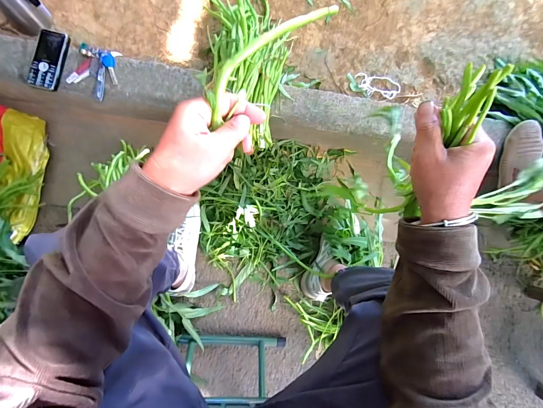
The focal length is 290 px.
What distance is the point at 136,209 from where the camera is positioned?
22.3cm

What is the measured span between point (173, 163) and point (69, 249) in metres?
0.106

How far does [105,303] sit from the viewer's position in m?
0.244

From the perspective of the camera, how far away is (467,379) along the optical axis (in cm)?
26.1

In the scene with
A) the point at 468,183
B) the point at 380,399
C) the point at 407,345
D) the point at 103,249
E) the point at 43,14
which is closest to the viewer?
the point at 103,249

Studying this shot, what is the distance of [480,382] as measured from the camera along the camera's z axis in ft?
0.864

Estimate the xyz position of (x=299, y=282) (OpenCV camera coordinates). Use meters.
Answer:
(0.076, 0.215, 0.793)

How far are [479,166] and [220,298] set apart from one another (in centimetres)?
66.1

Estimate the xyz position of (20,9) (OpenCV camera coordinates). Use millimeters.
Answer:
(-549, -424, 645)

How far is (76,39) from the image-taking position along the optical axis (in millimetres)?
718

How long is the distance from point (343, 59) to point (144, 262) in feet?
2.454

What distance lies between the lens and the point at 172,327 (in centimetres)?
68.8

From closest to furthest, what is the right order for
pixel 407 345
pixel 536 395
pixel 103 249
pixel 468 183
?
pixel 103 249 < pixel 468 183 < pixel 407 345 < pixel 536 395

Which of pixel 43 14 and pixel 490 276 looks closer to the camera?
pixel 43 14

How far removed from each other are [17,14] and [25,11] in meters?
0.022

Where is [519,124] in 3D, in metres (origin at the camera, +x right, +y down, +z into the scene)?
(0.617, -0.197, 0.718)

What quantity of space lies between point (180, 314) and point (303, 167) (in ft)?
1.608

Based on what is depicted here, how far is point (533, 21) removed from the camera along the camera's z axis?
0.878m

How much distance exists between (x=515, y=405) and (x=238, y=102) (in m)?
1.171

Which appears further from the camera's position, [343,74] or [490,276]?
[490,276]

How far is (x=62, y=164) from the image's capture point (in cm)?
76.3

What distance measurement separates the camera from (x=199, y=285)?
766mm

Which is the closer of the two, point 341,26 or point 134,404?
point 134,404
